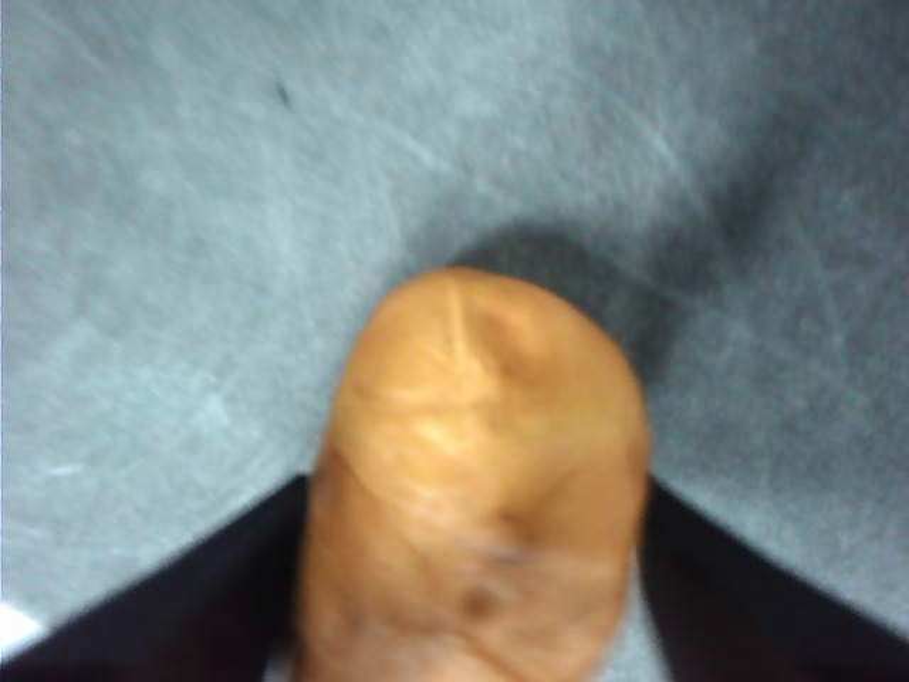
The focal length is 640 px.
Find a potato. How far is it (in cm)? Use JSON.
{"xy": [477, 493], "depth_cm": 8.2}
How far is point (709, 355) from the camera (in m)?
0.125
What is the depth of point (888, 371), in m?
0.122
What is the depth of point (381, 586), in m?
0.083
